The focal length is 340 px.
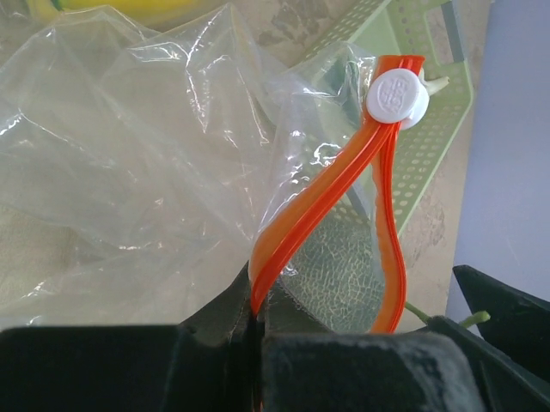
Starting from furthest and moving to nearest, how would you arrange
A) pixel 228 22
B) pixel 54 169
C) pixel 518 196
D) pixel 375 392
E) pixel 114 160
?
1. pixel 518 196
2. pixel 228 22
3. pixel 114 160
4. pixel 54 169
5. pixel 375 392

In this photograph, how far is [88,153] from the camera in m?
0.238

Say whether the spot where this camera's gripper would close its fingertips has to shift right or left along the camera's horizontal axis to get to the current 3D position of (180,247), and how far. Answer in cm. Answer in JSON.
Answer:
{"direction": "left", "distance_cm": 7.7}

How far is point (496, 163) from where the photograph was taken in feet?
2.297

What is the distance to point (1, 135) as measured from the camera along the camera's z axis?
0.206 metres

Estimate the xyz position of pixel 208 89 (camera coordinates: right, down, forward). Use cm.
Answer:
(-6.3, -10.6, 29.5)

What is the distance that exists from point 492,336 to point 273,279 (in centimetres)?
26.2

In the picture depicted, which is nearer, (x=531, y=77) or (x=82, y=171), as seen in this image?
(x=82, y=171)

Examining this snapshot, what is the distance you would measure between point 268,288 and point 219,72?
9.81 inches

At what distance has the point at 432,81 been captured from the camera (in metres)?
0.473

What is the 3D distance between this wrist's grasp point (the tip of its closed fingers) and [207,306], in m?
0.057

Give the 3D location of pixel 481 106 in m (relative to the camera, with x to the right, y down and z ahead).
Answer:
(0.447, -0.225, 0.730)

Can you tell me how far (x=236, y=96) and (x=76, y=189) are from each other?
0.158 m

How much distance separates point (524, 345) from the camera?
10.44 inches

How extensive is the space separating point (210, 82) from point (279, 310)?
0.256m

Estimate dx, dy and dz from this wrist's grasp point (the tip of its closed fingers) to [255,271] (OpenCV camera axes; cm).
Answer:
(0.0, -0.4, -3.8)

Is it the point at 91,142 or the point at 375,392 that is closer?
the point at 375,392

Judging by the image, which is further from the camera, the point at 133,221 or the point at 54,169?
the point at 133,221

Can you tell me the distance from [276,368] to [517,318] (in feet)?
1.017

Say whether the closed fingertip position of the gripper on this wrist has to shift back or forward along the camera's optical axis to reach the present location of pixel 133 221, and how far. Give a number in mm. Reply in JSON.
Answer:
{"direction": "forward", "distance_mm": 113}

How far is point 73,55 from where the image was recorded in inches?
8.99

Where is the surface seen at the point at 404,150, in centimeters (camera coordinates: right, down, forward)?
(17.7, -8.2, 47.1)

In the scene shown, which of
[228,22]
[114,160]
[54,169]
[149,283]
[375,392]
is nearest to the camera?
[375,392]

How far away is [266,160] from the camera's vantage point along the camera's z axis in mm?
329

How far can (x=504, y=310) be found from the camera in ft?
0.884

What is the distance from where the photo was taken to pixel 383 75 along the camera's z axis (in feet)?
0.366

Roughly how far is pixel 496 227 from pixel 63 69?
77.2cm
